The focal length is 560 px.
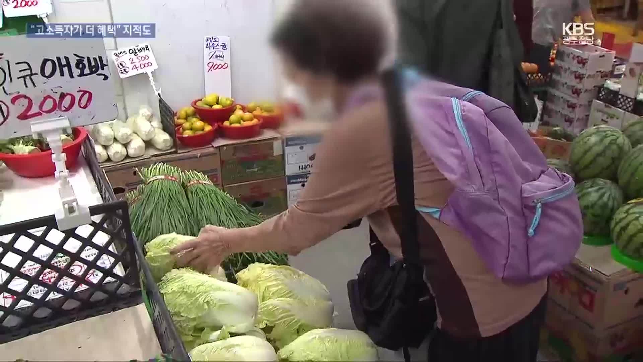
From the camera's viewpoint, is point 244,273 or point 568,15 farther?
point 568,15

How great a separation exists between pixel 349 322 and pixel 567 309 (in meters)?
0.99

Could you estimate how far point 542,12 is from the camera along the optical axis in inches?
101

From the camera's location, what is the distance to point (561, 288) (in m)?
1.76

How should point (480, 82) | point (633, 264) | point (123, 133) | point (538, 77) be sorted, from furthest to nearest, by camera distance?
point (538, 77)
point (123, 133)
point (633, 264)
point (480, 82)

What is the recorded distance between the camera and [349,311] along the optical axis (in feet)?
4.00

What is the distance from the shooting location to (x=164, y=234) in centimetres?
111

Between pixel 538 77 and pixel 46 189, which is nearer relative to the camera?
pixel 46 189

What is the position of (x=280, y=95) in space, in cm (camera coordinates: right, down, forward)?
(-3, -7, 43)

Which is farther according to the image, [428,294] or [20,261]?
[428,294]

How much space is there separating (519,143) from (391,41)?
1.93ft

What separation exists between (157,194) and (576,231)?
0.86m

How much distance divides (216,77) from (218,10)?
0.12m

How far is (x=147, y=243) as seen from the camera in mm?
1099

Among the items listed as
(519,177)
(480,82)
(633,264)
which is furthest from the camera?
(633,264)

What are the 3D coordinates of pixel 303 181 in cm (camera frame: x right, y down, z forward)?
(-3, 0, 82)

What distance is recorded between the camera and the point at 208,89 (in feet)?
3.07

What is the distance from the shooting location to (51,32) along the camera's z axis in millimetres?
681

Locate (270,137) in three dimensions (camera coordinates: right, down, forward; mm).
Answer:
(-48, -41, 525)

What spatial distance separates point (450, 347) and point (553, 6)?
2020 mm

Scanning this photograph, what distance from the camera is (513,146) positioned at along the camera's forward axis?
93 centimetres

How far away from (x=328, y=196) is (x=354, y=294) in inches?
15.1

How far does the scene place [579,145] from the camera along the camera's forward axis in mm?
1870
